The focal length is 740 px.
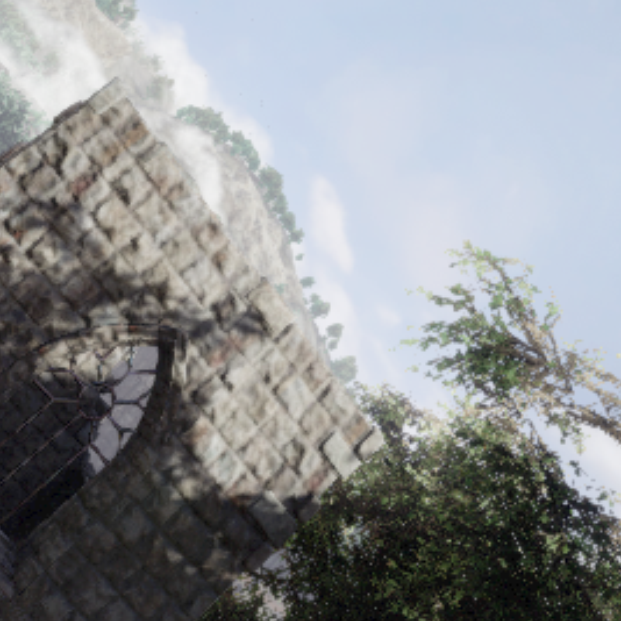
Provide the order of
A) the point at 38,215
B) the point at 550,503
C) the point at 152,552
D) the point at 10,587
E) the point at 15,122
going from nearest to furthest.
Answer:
the point at 550,503
the point at 38,215
the point at 10,587
the point at 152,552
the point at 15,122

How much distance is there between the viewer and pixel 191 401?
971cm

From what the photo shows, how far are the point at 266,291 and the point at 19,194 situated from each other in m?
3.32

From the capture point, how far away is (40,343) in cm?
883

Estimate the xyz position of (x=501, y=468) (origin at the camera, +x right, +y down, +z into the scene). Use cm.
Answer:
(175, 138, 755)

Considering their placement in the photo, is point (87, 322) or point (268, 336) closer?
point (87, 322)

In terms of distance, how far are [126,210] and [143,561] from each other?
14.1 ft

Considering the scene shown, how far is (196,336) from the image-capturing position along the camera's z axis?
31.4 ft

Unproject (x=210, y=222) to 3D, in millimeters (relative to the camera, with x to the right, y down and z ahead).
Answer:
(-1288, -1167, 9355)

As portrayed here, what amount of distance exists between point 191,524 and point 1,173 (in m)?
4.95

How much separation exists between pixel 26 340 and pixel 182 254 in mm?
2068

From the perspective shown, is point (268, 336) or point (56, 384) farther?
point (56, 384)

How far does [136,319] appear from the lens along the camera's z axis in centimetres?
922

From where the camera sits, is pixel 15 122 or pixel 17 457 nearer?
pixel 17 457

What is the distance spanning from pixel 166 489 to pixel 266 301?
8.52 feet

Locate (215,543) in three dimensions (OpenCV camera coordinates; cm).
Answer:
(-125, 280, 1019)

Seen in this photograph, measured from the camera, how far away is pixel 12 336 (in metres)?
8.68

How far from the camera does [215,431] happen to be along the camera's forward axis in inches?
390

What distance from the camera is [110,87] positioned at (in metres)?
8.49

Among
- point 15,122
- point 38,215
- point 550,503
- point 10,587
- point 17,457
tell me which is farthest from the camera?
point 15,122

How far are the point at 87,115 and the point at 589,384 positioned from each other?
6.13 metres

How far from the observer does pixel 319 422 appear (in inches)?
413

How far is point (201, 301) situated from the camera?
9508 mm
